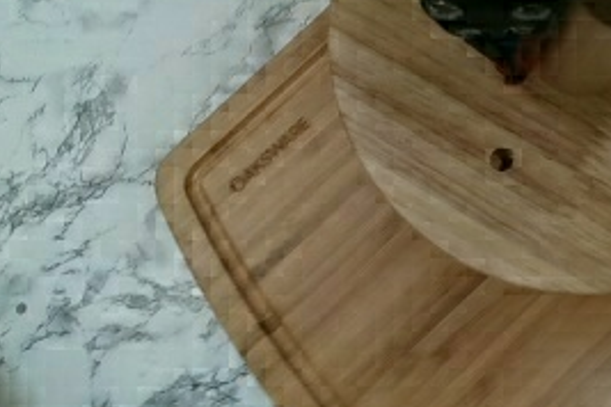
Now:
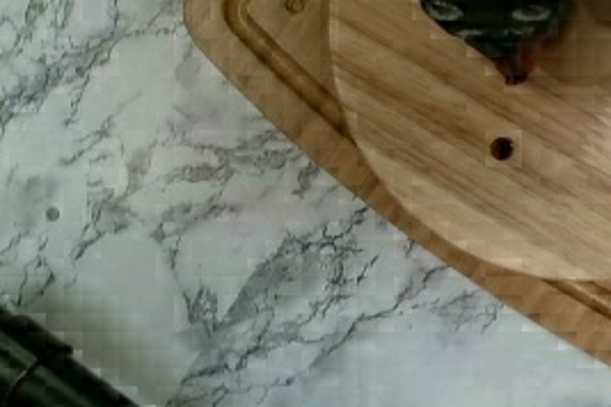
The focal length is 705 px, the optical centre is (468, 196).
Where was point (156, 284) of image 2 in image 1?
[75, 388]
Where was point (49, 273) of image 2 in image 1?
[1, 356]
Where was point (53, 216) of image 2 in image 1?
[21, 310]
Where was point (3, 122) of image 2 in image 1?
[13, 226]
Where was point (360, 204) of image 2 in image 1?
[243, 361]
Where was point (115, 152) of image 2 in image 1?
[82, 269]
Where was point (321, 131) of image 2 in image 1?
[227, 289]
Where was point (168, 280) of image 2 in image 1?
[85, 386]
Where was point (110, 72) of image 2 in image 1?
[100, 205]
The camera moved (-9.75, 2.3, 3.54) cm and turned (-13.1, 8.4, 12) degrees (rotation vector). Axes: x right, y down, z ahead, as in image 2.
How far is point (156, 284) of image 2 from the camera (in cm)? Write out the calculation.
In image 1: (75, 388)
Lens distortion: small
Corrected for the turn = (75, 388) rotated by (13.1, -8.4, -12) degrees = (-12, 324)
Shift in x = -12 - 156 = -168 px
Pixels from centre = -12 - 468 = -480 px
Depth = (focal length × move right - pixels from centre × move ahead) / shift = (705 × (-9.75) - (-480) × 3.54) / (-168) = (-6873.75 - (-1699.2)) / (-168) = -5174.55 / (-168) = 30.8 cm
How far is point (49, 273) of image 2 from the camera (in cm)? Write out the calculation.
In image 1: (1, 356)
Lens distortion: small
Corrected for the turn = (1, 356) rotated by (13.1, -8.4, -12) degrees = (-107, 312)
Shift in x = -107 - 49 = -156 px
Pixels from centre = -107 - 468 = -575 px
Depth = (focal length × move right - pixels from centre × move ahead) / shift = (705 × (-9.75) - (-575) × 3.54) / (-156) = (-6873.75 - (-2035.5)) / (-156) = -4838.25 / (-156) = 31.0 cm
